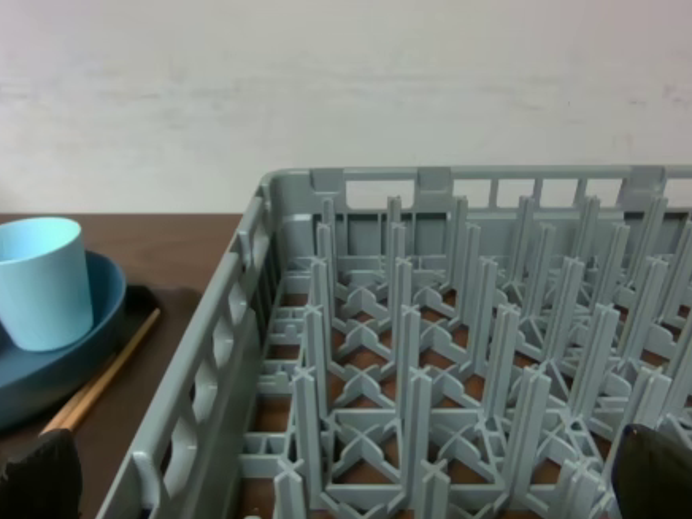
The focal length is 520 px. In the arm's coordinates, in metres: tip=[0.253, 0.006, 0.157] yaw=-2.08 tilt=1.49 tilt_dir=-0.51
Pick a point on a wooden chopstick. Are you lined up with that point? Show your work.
Wooden chopstick: pixel (83, 399)
Where the gripper would land if lowered straight down: below the image
Offset right in the image ≈ -0.184 m
Offset up in the image ≈ 0.190 m
Image right, in the arm's axes = (cos(yaw), sin(yaw)) = (cos(-2.08), sin(-2.08)) = (-0.487, -0.873)
Image up, in the arm's axes = (-sin(yaw), cos(yaw)) = (0.873, -0.487)
Move = offset right · image right + offset up · image up = -0.184 · (-0.487, -0.873) + 0.190 · (0.873, -0.487) = (0.255, 0.068) m
Target = tip + move = (0.253, 0.006) + (0.255, 0.068) = (0.508, 0.074) m
Distance to move = √(0.255² + 0.068²) = 0.264 m
Lined up (within 0.02 m)? 0.264 ≥ 0.02, so no
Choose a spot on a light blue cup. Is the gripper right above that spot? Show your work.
Light blue cup: pixel (45, 261)
Where the gripper would land if lowered straight down: below the image
Offset right in the image ≈ -0.209 m
Offset up in the image ≈ 0.237 m
Image right, in the arm's axes = (cos(yaw), sin(yaw)) = (cos(-2.08), sin(-2.08)) = (-0.487, -0.873)
Image up, in the arm's axes = (-sin(yaw), cos(yaw)) = (0.873, -0.487)
Move = offset right · image right + offset up · image up = -0.209 · (-0.487, -0.873) + 0.237 · (0.873, -0.487) = (0.309, 0.067) m
Target = tip + move = (0.253, 0.006) + (0.309, 0.067) = (0.562, 0.073) m
Distance to move = √(0.309² + 0.067²) = 0.316 m
Lined up (within 0.02 m)? 0.316 ≥ 0.02, so no
